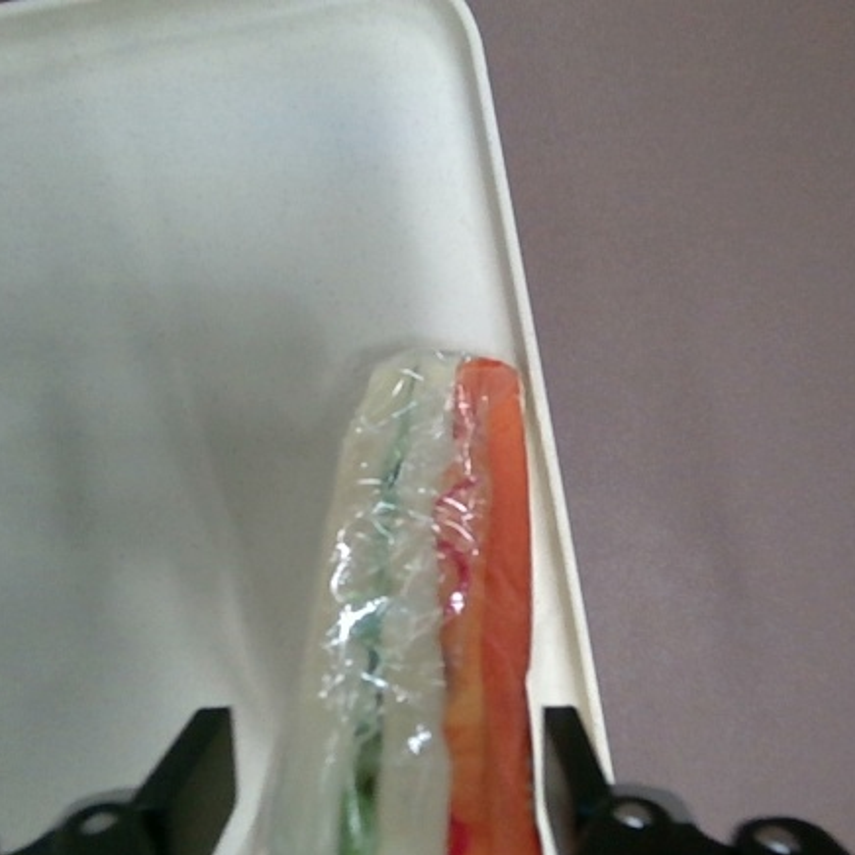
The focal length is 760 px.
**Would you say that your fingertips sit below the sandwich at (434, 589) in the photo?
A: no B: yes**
B

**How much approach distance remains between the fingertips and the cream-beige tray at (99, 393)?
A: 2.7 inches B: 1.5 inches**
A

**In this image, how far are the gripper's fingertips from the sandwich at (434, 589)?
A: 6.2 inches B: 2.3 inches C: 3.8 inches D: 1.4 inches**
D

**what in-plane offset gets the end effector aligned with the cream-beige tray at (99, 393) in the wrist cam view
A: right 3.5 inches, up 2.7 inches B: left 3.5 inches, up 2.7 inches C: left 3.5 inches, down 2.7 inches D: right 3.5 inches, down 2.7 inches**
B

